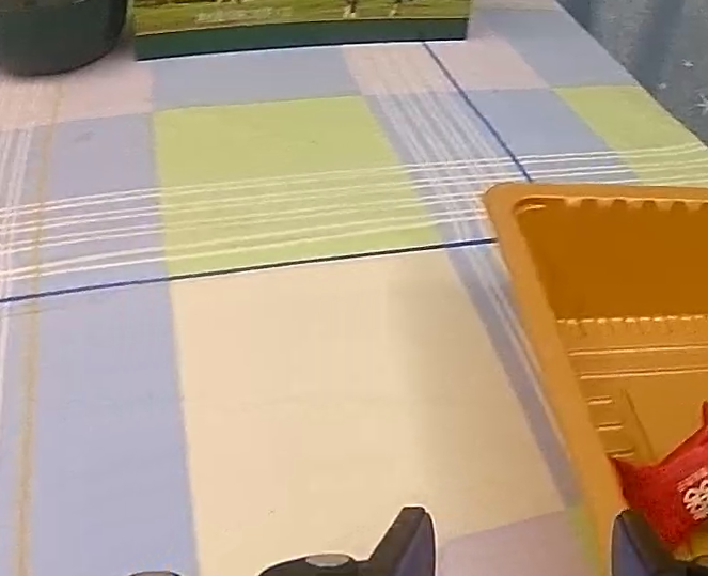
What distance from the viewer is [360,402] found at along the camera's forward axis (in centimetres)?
35.2

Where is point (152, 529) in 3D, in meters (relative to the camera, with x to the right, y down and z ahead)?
(-0.082, 0.091, 0.297)

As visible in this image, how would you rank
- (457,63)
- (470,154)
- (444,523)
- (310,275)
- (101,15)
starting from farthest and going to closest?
1. (457,63)
2. (101,15)
3. (470,154)
4. (310,275)
5. (444,523)

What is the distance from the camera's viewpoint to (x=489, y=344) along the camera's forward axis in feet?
1.254

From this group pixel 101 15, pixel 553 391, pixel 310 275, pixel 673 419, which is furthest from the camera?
pixel 101 15

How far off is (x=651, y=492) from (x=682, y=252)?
0.149 meters

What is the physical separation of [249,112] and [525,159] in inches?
7.45

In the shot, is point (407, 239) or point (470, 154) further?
point (470, 154)

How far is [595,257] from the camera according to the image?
378 millimetres

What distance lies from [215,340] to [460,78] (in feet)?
1.058

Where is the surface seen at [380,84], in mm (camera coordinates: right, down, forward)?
(16, -149, 578)

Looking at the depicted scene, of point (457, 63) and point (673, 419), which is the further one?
point (457, 63)

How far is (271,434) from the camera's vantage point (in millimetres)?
336

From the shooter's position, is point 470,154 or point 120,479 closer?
point 120,479

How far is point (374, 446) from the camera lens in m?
0.333

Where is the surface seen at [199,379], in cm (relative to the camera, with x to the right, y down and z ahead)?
(-7.1, 4.0, 35.8)

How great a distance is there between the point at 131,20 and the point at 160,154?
20.6cm

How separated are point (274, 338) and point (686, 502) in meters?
0.201

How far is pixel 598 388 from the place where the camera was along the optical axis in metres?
0.360

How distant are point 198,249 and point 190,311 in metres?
0.047

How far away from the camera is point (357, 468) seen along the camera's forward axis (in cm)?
32.4

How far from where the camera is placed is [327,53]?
615mm

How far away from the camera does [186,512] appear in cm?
30.4
